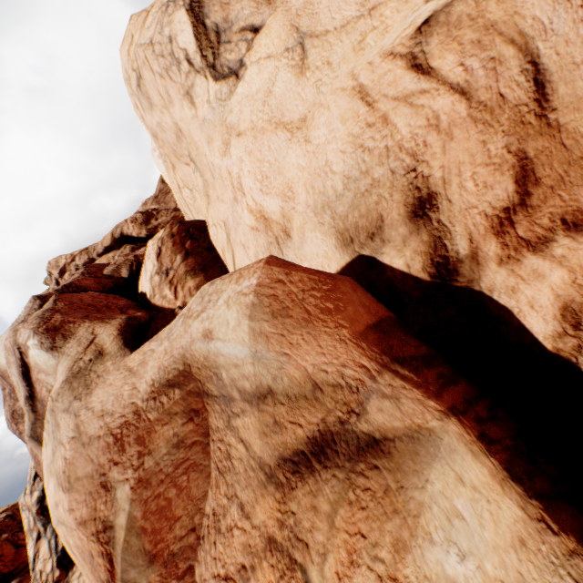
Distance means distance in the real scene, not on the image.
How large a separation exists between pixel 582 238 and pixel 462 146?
1604 millimetres

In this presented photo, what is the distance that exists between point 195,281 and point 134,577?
5.83m

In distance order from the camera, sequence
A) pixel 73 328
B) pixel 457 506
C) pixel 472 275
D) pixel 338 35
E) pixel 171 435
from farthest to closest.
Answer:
pixel 73 328 > pixel 338 35 > pixel 171 435 > pixel 472 275 > pixel 457 506

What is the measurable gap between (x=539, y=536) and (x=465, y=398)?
3.79 ft

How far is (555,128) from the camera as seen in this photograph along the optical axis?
3.17 m

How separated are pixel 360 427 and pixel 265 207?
13.4 feet

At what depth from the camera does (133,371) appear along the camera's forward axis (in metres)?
4.80

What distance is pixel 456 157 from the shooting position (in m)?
3.53

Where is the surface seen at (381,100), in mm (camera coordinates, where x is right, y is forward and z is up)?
(1240, 4027, 2637)

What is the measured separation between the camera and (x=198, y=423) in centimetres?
427

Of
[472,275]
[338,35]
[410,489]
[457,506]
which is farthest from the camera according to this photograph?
[338,35]

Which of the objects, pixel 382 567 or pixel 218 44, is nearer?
pixel 382 567

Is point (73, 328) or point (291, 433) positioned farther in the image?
point (73, 328)

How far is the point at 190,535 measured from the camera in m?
4.02

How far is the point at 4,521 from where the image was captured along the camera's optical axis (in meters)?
44.8

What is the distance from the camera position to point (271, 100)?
231 inches

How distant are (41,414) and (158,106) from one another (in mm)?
9342

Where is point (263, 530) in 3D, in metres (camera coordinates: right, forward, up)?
(-0.35, 3.63, -2.98)

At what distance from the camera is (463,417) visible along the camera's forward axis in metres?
2.99

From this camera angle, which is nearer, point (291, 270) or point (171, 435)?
point (291, 270)

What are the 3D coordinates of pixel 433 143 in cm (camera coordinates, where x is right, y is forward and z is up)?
(178, 366, 186)

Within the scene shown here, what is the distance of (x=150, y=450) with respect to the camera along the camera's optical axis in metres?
4.25

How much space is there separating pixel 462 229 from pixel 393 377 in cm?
192
